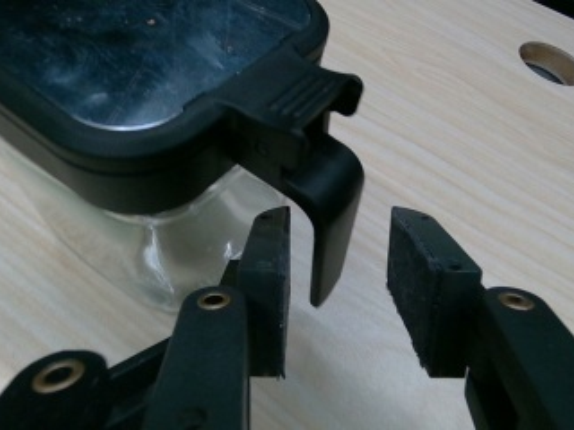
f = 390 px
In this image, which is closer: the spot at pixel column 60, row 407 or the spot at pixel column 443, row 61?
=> the spot at pixel column 60, row 407
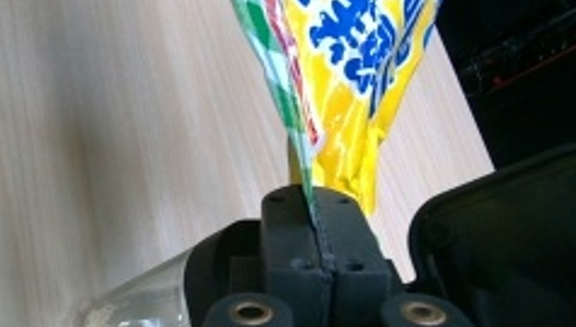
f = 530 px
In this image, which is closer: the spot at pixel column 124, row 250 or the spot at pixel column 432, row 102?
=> the spot at pixel column 124, row 250
